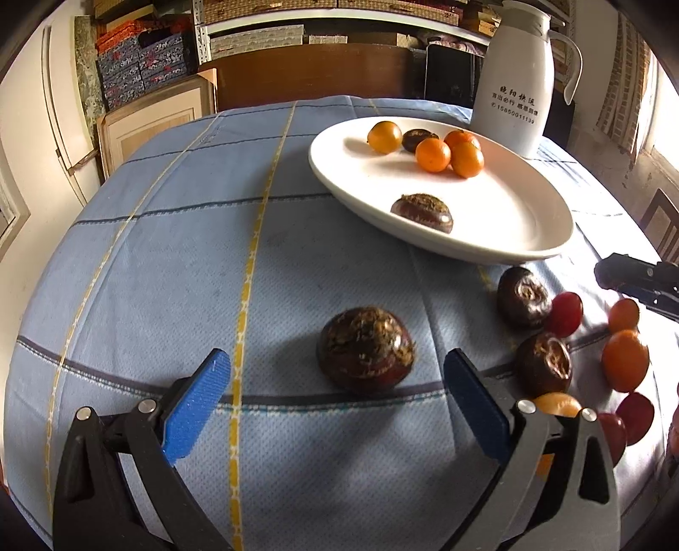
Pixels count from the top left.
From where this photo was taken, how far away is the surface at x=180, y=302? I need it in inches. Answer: approx. 5.8 in
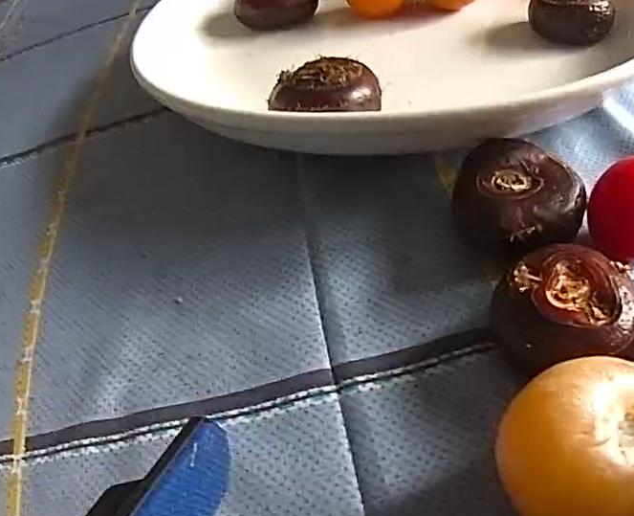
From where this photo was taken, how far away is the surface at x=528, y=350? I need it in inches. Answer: approx. 5.3 in
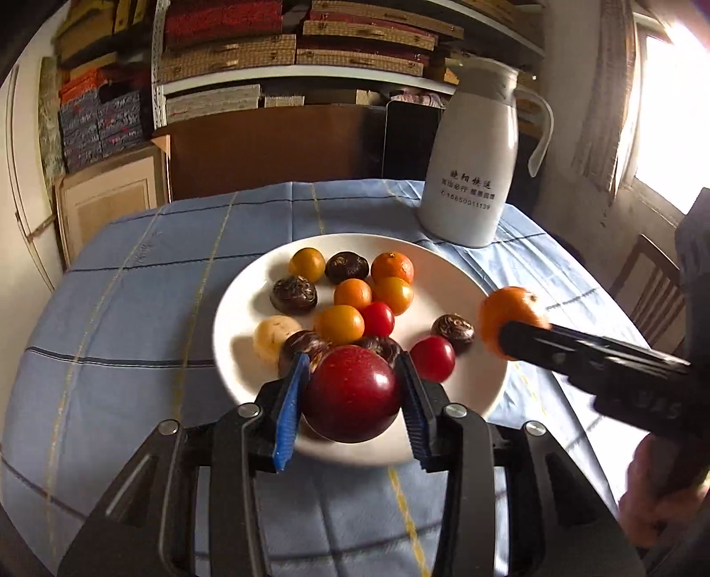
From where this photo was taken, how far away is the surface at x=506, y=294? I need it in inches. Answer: approx. 5.3 in
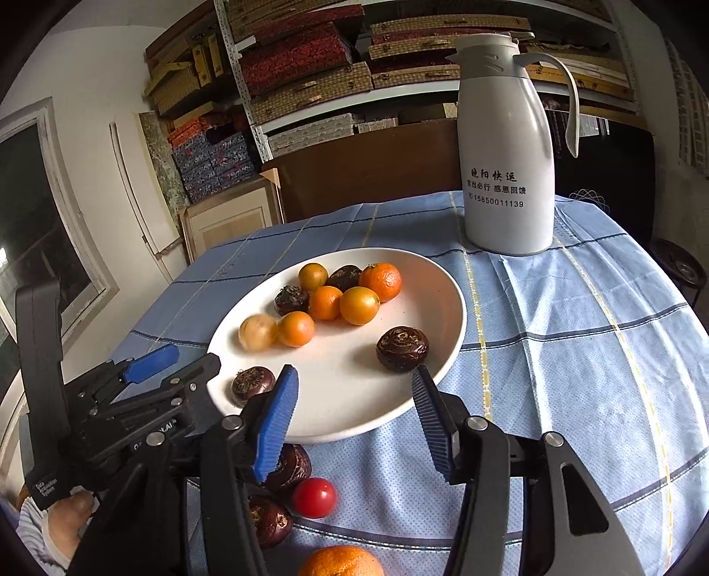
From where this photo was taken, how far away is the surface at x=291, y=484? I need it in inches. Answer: approx. 5.8 in
